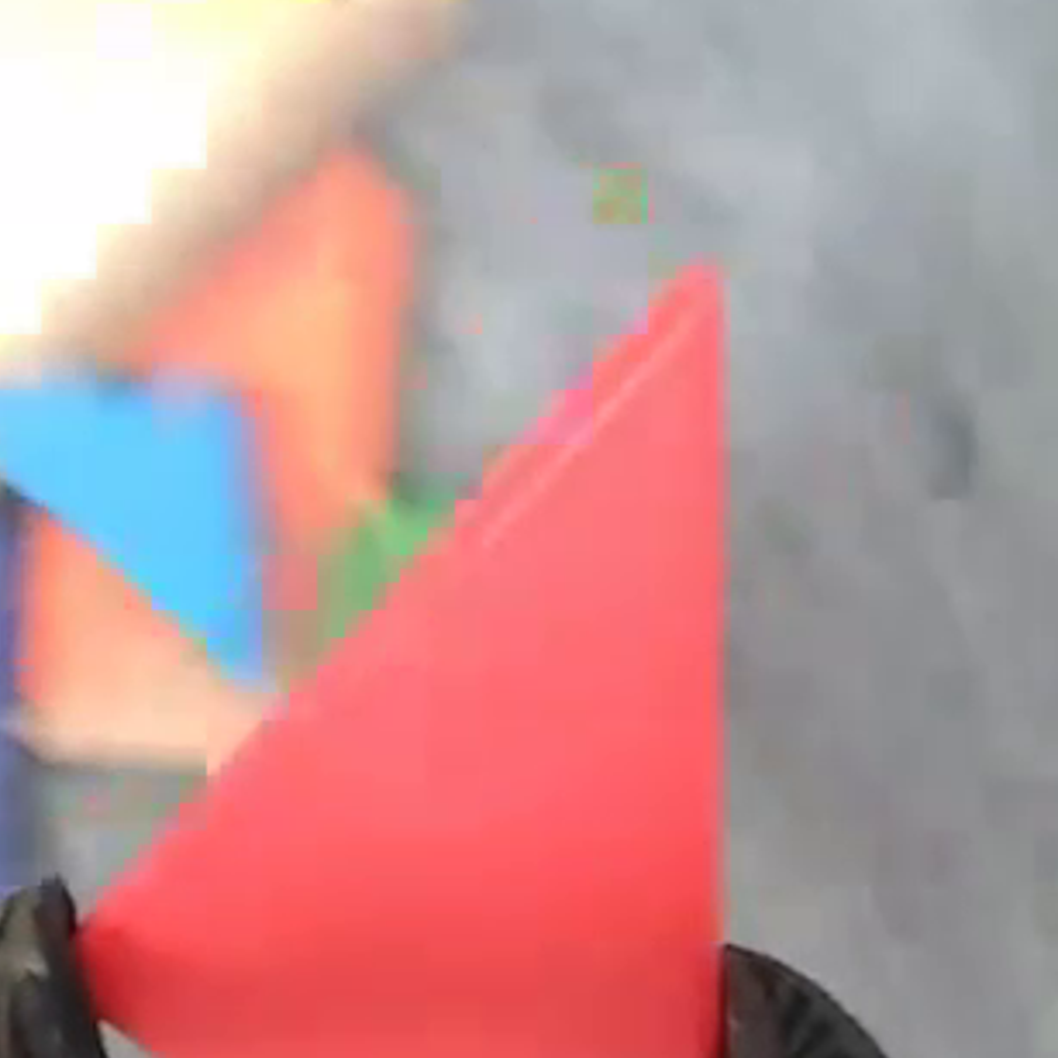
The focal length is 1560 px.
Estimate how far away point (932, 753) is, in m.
0.217
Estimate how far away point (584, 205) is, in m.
0.187
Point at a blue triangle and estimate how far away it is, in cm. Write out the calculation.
Position in the image: (132, 480)
Edge pixels: (95, 548), (225, 397)
Size in the image = sqrt((225 - 95)^2 + (548 - 397)^2) = 199 px
Real size: about 2.3 cm
Depth = focal length * real size / size in the image = 1560 * 2.3 / 199 = 18.0 cm
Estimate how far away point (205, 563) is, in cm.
18.5
